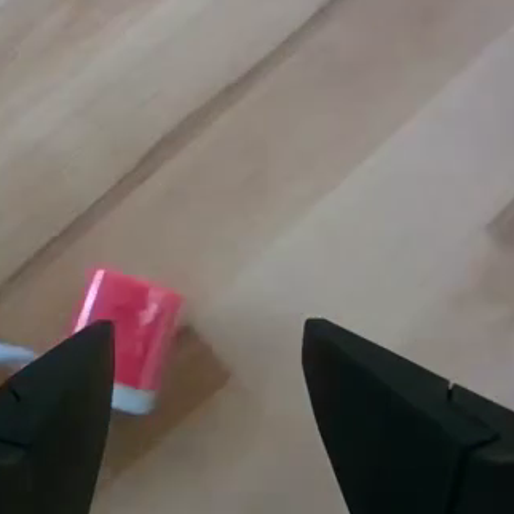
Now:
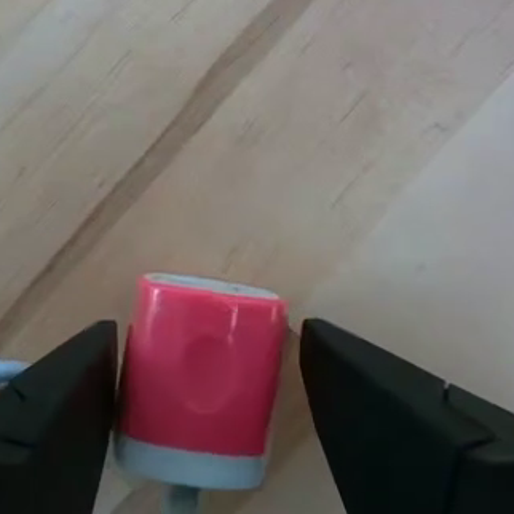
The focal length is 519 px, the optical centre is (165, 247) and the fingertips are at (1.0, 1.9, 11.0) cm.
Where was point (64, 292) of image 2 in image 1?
[44, 278]
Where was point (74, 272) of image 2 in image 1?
[52, 264]
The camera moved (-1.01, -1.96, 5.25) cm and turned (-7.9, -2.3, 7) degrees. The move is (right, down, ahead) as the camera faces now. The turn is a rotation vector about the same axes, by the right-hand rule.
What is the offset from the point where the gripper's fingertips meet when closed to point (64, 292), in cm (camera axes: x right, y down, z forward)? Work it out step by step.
Same point in image 1: (44, 278)
Lens distortion: small
Without the rotation = (44, 278) rotated by (7.9, 2.3, -7) degrees = (66, 220)
Disparity in y = 220 − 292 = -72 px
Pixels from centre = 220 − 247 = -27 px
Depth = (focal length × move down − pixels from centre × move ahead) ÷ disparity = (519 × (-1.96) − (-27) × 5.25) ÷ (-72) = (-1017.24 − (-141.75)) ÷ (-72) = -875.49 ÷ (-72) = 12.2 cm
Right of the camera = (x − centre x) × depth ÷ focal length = (64 − 165) × 12.2 ÷ 519 = -2.4 cm
Down from the camera = (y − centre y) × depth ÷ focal length = (292 − 247) × 12.2 ÷ 519 = 1.1 cm
From the fingertips = (right, down, depth) − fingertips = (-2.4, 1.1, 12.2) − (1.0, 1.9, 11.0) = (-3.4, -0.8, 1.2) cm
Between the fingers? maybe
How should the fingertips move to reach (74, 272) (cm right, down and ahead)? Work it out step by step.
Same point in image 1: (52, 264)
Lens distortion: small
Without the rotation = (52, 264) rotated by (7.9, 2.3, -7) degrees = (72, 205)
Disparity in y = 205 − 272 = -67 px
Pixels from centre = 205 − 247 = -42 px
Depth = (focal length × move down − pixels from centre × move ahead) ÷ disparity = (519 × (-1.96) − (-42) × 5.25) ÷ (-67) = (-1017.24 − (-220.5)) ÷ (-67) = -796.74 ÷ (-67) = 11.9 cm
Right of the camera = (x − centre x) × depth ÷ focal length = (74 − 165) × 11.9 ÷ 519 = -2.1 cm
Down from the camera = (y − centre y) × depth ÷ focal length = (272 − 247) × 11.9 ÷ 519 = 0.6 cm
From the fingertips = (right, down, depth) − fingertips = (-2.1, 0.6, 11.9) − (1.0, 1.9, 11.0) = (-3.1, -1.3, 0.9) cm
Between the fingers? maybe
